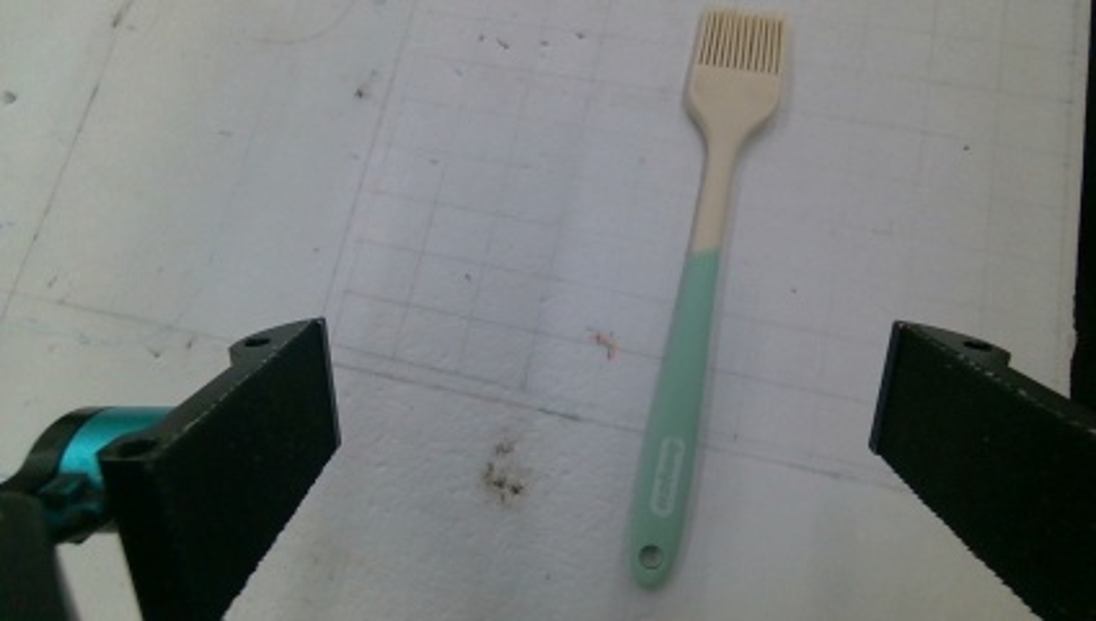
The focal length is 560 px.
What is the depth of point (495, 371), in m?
0.193
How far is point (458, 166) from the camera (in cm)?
21.0
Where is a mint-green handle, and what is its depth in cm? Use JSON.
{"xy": [668, 456], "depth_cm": 18.1}
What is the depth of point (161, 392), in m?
0.202
